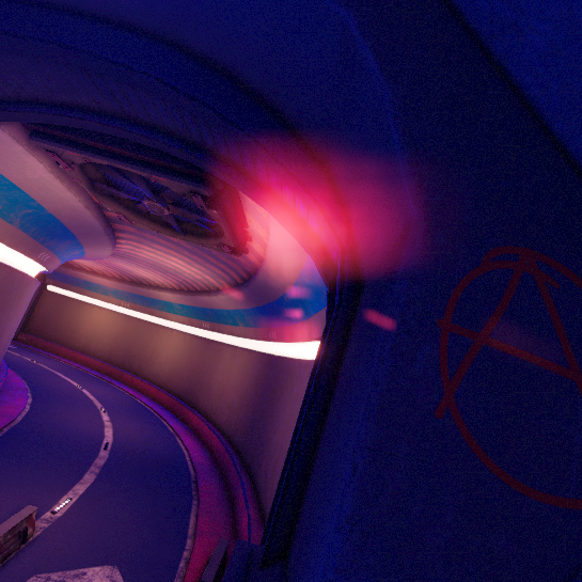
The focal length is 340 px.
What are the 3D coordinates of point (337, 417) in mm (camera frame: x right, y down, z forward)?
(515, 1377, 3652)

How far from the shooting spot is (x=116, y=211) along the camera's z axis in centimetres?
1386

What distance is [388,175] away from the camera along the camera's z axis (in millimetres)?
3412

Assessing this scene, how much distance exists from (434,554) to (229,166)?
8.11m

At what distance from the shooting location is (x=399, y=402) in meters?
2.49

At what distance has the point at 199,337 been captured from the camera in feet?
114

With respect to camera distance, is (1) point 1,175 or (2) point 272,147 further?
(1) point 1,175

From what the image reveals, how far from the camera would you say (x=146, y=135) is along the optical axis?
28.1ft

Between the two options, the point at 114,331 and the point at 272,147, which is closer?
the point at 272,147

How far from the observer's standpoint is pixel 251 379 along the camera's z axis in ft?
76.7

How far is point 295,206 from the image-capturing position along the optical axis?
296 inches

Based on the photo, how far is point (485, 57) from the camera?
3227 millimetres

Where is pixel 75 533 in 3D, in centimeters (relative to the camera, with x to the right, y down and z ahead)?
(-702, 793, 1094)

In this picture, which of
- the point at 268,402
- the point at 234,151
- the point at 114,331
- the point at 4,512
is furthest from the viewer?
the point at 114,331

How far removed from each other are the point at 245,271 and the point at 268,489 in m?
11.3

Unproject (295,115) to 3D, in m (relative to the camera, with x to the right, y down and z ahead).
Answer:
(0.08, -2.79, 5.59)

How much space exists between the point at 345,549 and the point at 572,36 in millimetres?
4024

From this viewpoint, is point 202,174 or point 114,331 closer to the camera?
point 202,174

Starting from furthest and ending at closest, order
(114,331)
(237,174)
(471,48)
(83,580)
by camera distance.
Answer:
(114,331)
(83,580)
(237,174)
(471,48)

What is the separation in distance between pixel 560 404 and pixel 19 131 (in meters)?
14.1

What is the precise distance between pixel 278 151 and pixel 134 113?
4.58m

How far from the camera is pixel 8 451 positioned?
15.1 m

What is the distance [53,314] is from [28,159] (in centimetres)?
4332
